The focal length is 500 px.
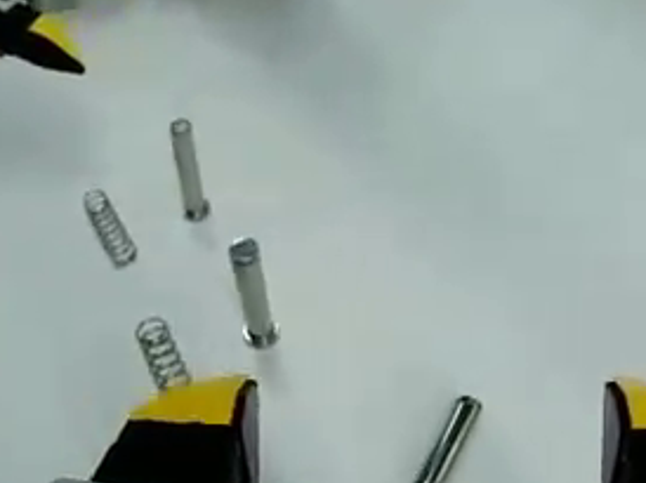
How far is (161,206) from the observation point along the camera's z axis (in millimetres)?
287

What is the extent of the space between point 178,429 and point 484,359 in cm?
15.9

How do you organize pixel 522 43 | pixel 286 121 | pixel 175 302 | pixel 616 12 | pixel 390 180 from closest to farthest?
pixel 175 302 → pixel 390 180 → pixel 286 121 → pixel 522 43 → pixel 616 12

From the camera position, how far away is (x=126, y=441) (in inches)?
3.40

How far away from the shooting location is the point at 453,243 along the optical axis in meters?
0.264

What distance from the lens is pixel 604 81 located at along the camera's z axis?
409mm

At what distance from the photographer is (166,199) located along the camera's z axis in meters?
0.291

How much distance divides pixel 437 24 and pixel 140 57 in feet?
1.011

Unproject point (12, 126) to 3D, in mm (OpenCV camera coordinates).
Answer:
(-263, -83, 351)

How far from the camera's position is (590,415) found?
0.188 meters

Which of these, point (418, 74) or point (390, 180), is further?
point (418, 74)

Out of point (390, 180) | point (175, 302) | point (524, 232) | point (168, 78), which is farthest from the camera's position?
point (168, 78)

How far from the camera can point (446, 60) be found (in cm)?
42.3

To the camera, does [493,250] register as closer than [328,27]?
Yes

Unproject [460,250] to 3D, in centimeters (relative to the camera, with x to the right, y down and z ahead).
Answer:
(7.3, 0.6, 26.1)

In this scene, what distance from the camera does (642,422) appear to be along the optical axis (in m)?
0.077

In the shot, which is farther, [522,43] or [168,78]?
[522,43]

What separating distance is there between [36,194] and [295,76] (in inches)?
8.89

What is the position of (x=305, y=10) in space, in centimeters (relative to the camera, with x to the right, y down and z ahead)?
(-2.6, -25.0, 50.7)

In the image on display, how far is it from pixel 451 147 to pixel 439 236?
8.8 centimetres

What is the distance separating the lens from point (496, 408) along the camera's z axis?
195 mm

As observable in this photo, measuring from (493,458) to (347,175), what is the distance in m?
0.188

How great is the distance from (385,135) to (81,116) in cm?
24.1
